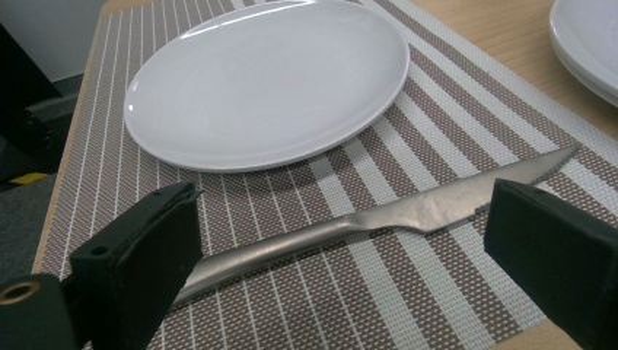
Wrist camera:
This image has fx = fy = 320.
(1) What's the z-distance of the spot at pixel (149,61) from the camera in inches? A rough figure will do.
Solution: Around 10 in
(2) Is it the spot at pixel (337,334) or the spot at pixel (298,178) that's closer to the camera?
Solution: The spot at pixel (337,334)
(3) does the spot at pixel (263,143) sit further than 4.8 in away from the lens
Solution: Yes
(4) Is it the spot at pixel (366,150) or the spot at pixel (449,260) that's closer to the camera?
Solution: The spot at pixel (449,260)
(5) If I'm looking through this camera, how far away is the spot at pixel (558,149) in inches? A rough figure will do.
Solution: Around 6 in
